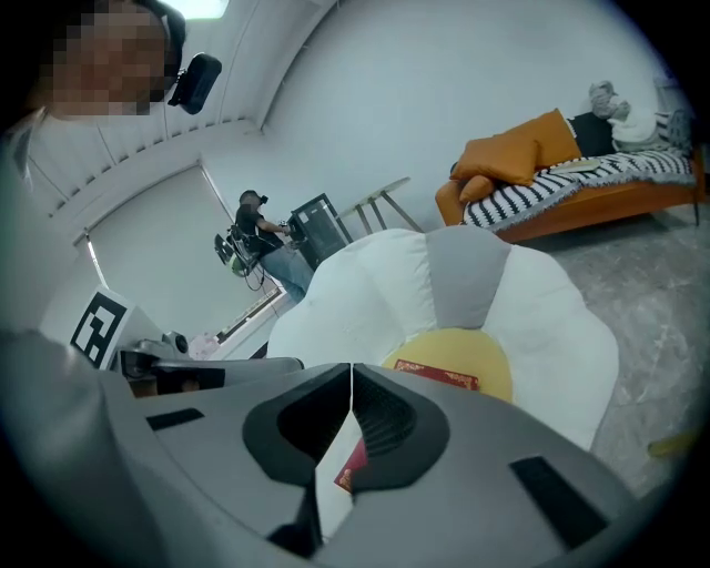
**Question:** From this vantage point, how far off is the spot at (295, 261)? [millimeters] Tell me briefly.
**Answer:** Roughly 1464 millimetres from the viewpoint.

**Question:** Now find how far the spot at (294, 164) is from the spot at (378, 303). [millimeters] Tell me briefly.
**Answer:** Estimated: 2464 millimetres.

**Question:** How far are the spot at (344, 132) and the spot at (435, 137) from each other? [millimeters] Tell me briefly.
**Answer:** Approximately 950 millimetres.

